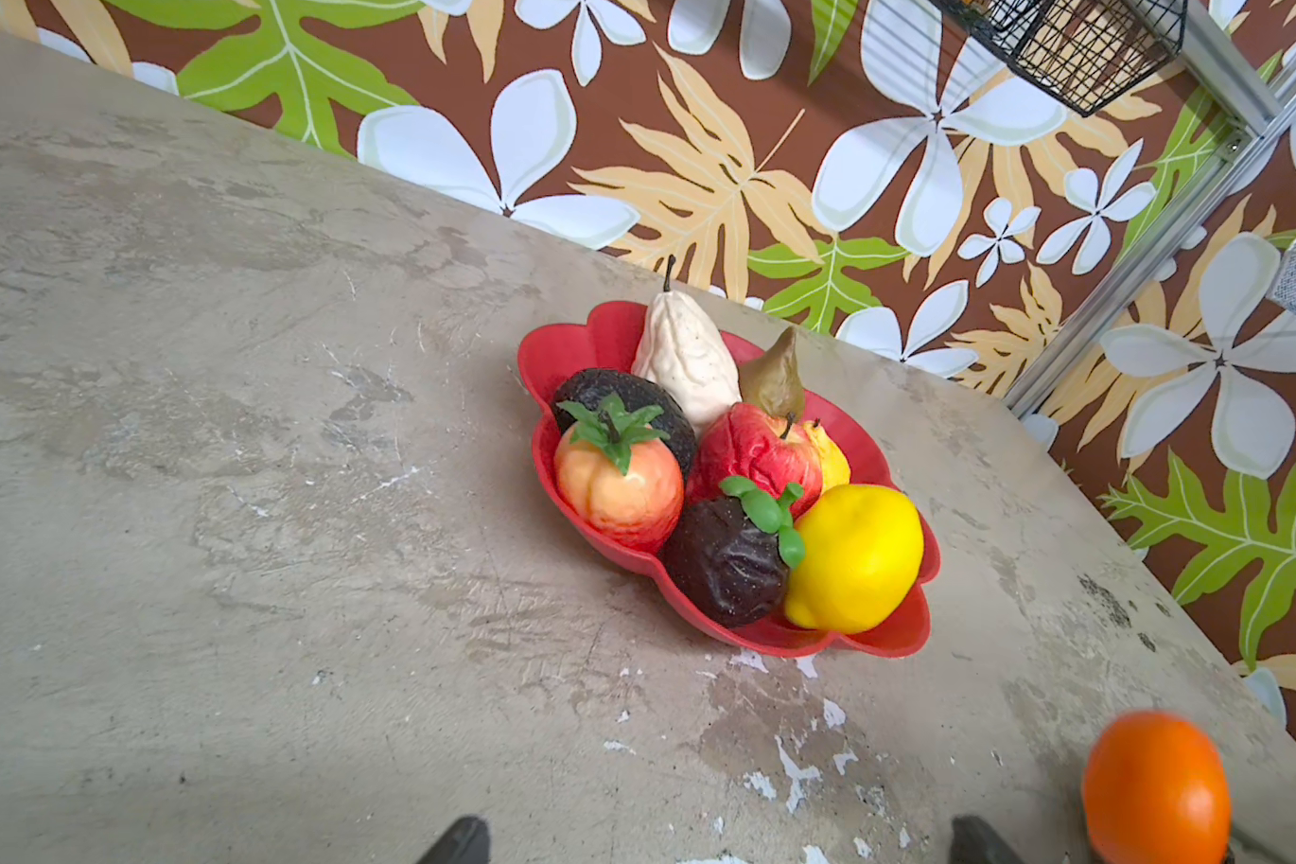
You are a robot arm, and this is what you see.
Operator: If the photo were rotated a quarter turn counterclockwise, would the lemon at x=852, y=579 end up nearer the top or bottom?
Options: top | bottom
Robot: top
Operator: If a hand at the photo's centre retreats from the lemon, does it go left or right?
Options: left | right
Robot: left
